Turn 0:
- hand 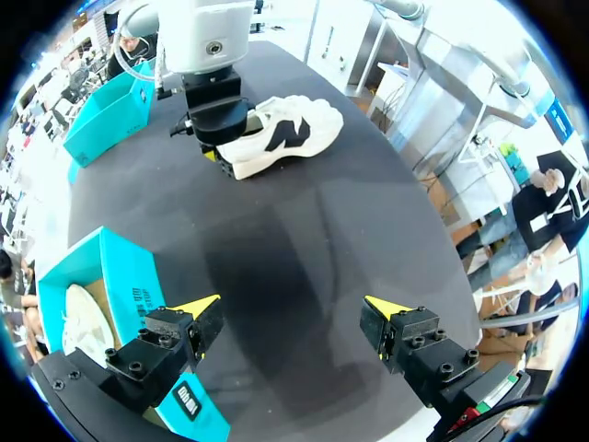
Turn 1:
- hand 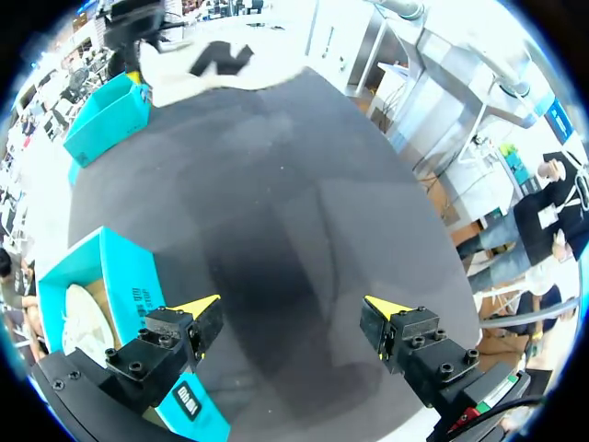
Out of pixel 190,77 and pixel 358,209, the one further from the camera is pixel 358,209.
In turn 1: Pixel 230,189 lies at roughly 14.3 inches from the camera.
